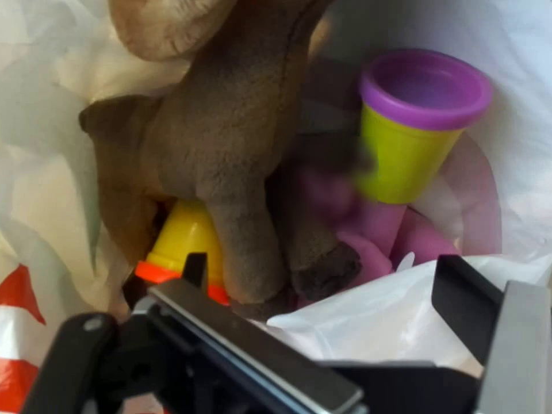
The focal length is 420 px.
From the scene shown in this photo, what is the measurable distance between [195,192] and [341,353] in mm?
87

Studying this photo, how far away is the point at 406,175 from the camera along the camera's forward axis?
0.628 ft

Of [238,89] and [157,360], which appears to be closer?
[157,360]

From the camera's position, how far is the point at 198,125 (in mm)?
157

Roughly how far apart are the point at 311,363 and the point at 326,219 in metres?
0.129

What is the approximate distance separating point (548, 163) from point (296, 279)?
118 mm

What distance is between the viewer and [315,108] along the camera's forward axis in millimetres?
209

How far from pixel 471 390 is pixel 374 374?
0.019 m

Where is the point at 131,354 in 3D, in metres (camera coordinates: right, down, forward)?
(-0.037, 0.037, 0.104)

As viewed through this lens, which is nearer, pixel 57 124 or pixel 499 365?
pixel 499 365

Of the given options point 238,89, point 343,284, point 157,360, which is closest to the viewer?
point 157,360

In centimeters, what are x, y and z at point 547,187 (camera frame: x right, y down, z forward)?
(11.8, -0.9, 19.4)

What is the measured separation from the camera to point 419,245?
0.226 metres

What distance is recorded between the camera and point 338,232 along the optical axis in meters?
0.215

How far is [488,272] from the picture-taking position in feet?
0.543

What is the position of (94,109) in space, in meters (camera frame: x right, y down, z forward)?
(-0.083, -0.045, 0.188)

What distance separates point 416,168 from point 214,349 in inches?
5.19

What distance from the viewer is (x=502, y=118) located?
19.1 centimetres

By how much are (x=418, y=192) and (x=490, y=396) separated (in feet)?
0.457

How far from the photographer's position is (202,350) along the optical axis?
0.300ft

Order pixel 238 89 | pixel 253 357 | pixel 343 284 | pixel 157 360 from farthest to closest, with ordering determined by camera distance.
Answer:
pixel 343 284 > pixel 238 89 > pixel 157 360 > pixel 253 357

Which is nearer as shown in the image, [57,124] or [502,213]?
[57,124]

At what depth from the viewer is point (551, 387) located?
83 millimetres
